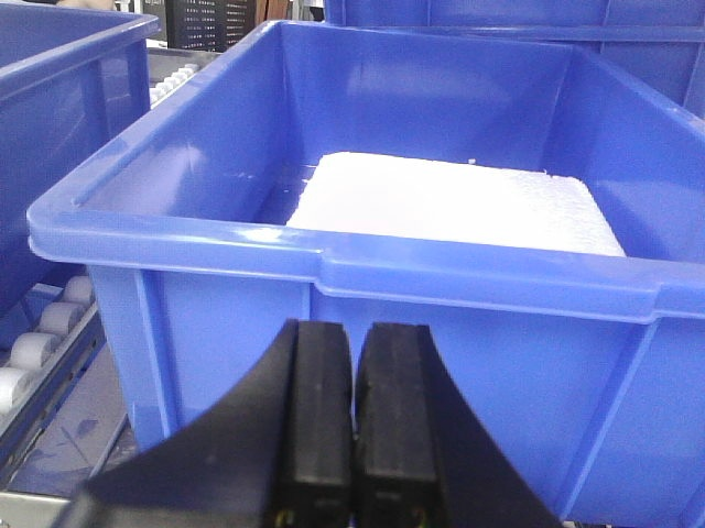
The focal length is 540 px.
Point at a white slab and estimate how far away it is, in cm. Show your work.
Location: (452, 202)
Edge pixels: (305, 188), (602, 214)
Apparent span = √((602 − 305)² + (214 − 188)²) = 298 px
Physical span ≈ 24.0 cm
Distance from the camera = focal length × physical span ÷ apparent span = 540 × 24.0 ÷ 298 = 43.5 cm
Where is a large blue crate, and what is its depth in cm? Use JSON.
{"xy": [364, 276], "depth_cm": 18.4}
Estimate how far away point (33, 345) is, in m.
0.37
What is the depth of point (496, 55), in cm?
59.3
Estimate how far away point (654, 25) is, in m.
0.58
